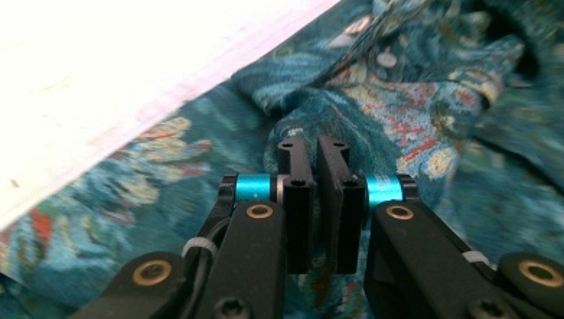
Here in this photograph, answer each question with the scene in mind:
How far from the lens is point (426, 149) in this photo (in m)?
0.173

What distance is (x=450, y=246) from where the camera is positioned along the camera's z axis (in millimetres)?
62

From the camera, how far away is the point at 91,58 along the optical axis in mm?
204

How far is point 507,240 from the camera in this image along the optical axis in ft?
0.507

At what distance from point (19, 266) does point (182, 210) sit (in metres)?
0.067

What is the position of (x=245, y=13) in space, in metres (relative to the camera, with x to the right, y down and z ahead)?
(-0.029, -0.119, 0.255)

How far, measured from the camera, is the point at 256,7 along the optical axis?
26.2 cm

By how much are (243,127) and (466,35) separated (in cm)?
18.8

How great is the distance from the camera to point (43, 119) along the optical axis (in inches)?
6.77

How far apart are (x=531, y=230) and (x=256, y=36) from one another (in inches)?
8.29

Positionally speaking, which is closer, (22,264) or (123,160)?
(22,264)

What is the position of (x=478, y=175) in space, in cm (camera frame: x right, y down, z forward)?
(11.0, 0.9, 17.4)

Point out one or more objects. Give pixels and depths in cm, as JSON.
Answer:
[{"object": "shirt", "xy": [351, 117], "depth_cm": 17.1}]

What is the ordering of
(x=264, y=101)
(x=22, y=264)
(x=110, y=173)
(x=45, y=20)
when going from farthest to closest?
(x=45, y=20) → (x=264, y=101) → (x=110, y=173) → (x=22, y=264)

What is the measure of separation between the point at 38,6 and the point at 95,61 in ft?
0.271

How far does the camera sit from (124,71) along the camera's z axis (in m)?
0.200

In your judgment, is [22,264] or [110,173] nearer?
[22,264]

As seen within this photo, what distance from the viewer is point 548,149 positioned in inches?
7.47
